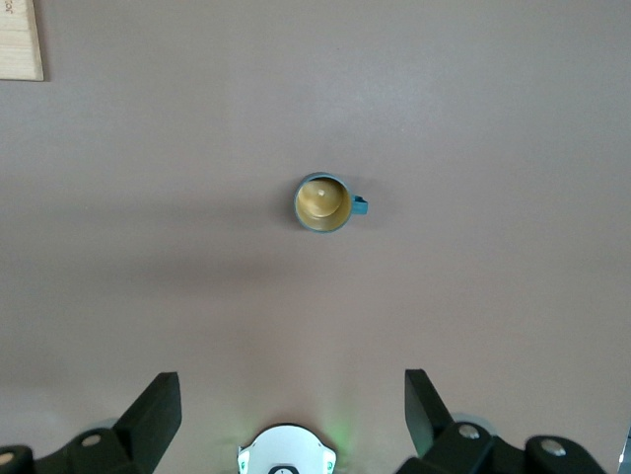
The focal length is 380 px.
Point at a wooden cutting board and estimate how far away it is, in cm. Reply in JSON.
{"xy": [21, 59], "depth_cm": 55.2}
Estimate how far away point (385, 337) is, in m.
0.686
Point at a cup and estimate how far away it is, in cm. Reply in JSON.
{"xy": [325, 202], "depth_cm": 61.9}
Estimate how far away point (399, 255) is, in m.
0.648
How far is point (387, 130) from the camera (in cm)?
59.7
